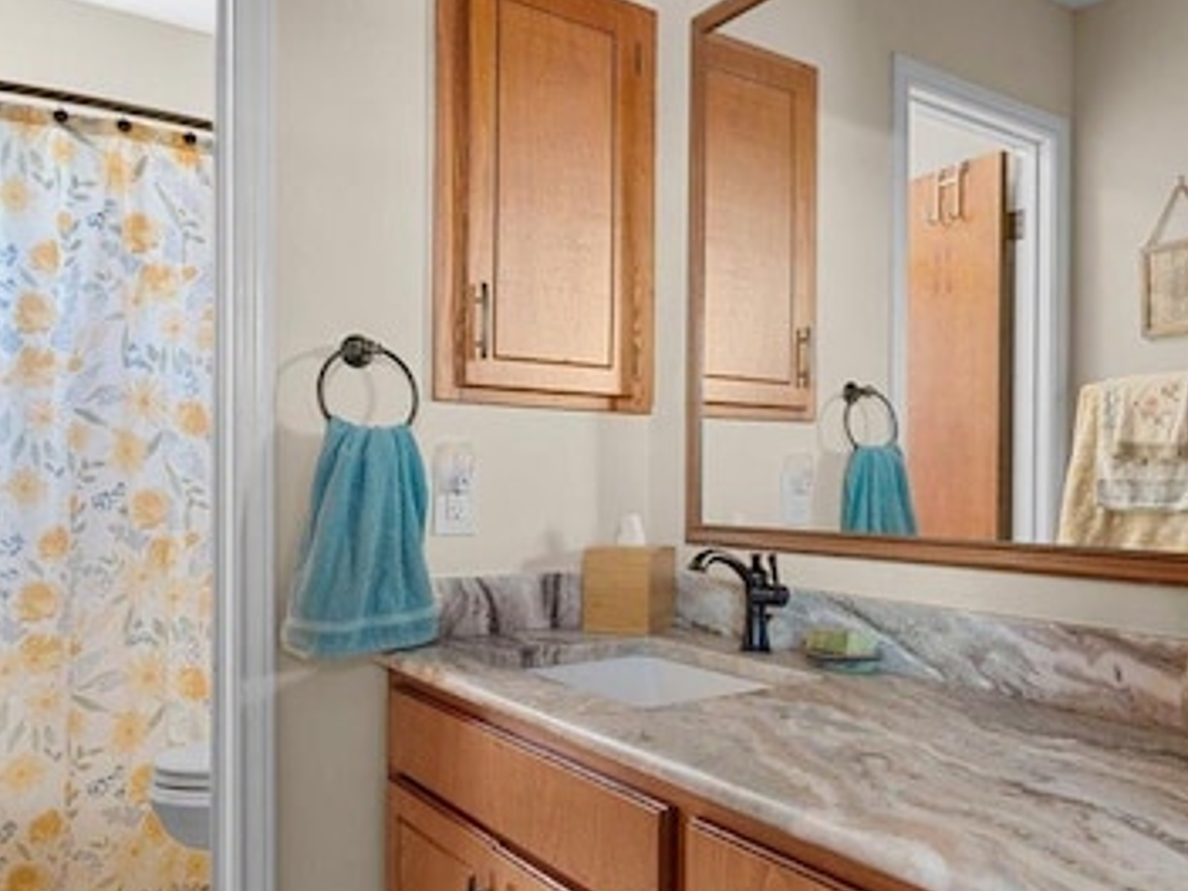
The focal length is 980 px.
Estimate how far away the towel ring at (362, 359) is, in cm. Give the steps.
Edge pixels: (314, 381), (418, 381)
Real size ≈ 19.1 cm
Size in pixels = 418 - 314 = 104 px
Distance from the camera = focal length × real size / size in pixels = 980 × 19.1 / 104 = 180.0 cm
